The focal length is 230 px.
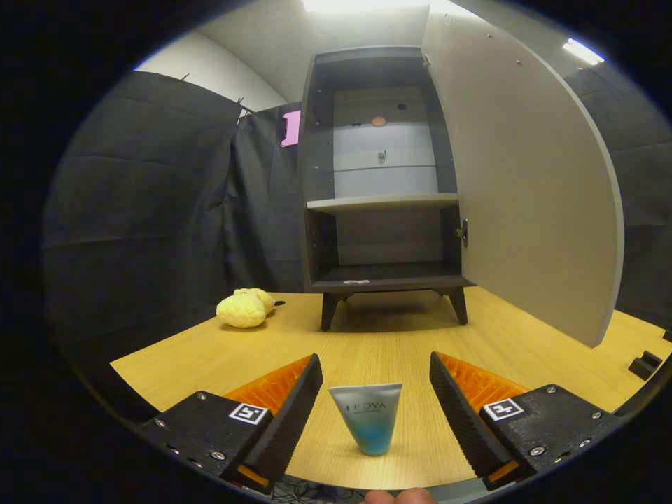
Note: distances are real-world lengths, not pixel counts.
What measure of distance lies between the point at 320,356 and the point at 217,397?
0.368m

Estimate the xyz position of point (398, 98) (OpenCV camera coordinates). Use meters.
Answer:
(0.201, -0.686, 0.670)

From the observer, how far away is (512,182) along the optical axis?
0.217 m

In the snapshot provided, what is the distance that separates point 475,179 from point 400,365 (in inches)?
15.69

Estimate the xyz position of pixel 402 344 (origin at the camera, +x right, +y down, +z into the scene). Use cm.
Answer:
(13.0, 21.7, 42.0)

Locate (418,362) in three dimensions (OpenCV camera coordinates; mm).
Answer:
(137, 222, 338)

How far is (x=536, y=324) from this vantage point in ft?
1.196

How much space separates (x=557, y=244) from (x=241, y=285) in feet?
3.703

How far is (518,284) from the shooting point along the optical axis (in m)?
0.221

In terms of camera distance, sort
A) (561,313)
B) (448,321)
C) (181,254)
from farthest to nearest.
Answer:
(181,254) → (448,321) → (561,313)

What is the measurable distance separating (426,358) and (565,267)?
0.303m

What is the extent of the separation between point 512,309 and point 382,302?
1.361 ft

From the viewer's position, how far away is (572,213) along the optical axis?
0.386 ft

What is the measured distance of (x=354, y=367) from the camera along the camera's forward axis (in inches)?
13.78

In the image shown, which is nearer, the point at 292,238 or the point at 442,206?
the point at 442,206

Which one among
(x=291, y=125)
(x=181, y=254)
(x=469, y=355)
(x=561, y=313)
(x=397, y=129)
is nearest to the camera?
(x=561, y=313)

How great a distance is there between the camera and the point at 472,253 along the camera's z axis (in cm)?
38.1

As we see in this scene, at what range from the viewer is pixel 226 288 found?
1.026m

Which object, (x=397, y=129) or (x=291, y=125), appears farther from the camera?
(x=291, y=125)

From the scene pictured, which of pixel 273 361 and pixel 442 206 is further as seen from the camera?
pixel 442 206

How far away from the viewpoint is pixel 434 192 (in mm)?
671

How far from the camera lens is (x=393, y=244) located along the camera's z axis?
2.309ft

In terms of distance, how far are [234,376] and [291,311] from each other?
0.379 m
